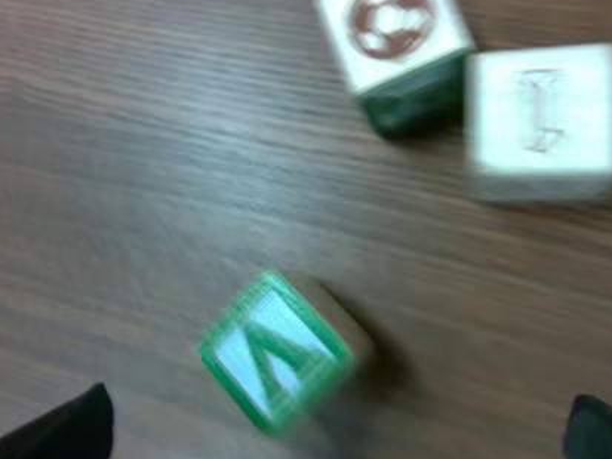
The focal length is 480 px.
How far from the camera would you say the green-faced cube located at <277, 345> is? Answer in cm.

Its depth is about 11.7 centimetres.

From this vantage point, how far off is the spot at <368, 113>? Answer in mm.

I'd estimate 130 millimetres.

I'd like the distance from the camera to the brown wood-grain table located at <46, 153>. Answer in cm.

Somewhere near 18.8 centimetres.

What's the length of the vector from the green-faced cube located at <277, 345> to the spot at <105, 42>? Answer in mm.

It's about 139 millimetres.

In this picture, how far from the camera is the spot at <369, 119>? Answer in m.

0.134 metres, roughly.

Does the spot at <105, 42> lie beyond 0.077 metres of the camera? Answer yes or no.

yes

